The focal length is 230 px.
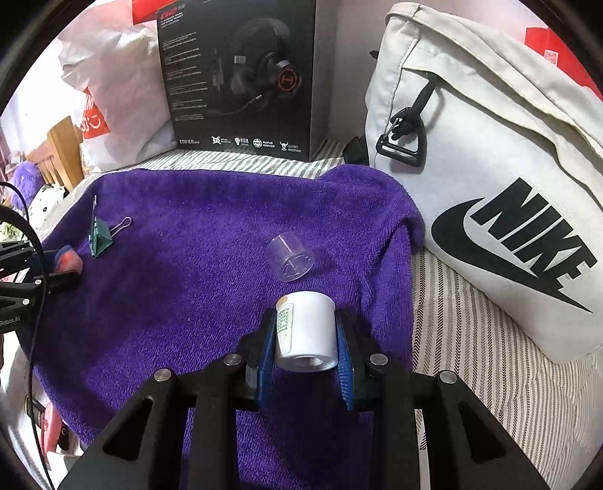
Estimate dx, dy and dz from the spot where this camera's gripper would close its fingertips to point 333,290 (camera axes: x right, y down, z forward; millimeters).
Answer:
(15, -15, 12)

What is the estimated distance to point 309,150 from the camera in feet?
0.802

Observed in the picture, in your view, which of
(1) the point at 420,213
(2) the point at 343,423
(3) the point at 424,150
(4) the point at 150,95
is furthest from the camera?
(4) the point at 150,95

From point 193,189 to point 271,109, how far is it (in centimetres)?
12.3

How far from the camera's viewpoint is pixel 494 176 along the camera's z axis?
0.312 feet

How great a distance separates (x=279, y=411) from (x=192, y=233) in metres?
0.143

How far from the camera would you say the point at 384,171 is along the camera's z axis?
0.508ft

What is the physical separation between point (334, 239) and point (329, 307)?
2.51 inches

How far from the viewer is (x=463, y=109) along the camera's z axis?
0.095 m

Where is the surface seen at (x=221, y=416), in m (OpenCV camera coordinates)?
(-0.023, 0.044, 0.049)

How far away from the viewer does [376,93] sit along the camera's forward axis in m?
0.138

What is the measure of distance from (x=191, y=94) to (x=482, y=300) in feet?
1.240

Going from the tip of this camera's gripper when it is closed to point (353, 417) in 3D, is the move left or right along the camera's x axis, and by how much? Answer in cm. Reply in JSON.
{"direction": "right", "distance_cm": 2.2}

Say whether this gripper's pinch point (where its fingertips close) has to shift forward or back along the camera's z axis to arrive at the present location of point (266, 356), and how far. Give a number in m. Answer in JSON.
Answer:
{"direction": "back", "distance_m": 0.050}

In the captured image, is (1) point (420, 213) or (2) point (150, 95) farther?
(2) point (150, 95)

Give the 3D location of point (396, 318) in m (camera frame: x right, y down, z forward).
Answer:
(0.043, 0.030, 0.102)

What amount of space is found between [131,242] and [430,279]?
25.1cm

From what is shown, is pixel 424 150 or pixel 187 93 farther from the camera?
pixel 187 93

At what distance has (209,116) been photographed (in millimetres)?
235

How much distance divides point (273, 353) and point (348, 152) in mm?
248

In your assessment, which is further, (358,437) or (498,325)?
(498,325)

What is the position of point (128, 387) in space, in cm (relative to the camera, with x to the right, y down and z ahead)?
(-10.7, 7.9, 9.2)

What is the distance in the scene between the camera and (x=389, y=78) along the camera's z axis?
121 mm

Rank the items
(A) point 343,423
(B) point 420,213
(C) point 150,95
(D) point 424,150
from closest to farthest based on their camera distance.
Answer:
1. (A) point 343,423
2. (D) point 424,150
3. (B) point 420,213
4. (C) point 150,95

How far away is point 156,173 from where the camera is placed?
0.178m

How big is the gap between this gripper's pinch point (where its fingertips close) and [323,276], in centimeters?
3.1

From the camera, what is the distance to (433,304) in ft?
0.465
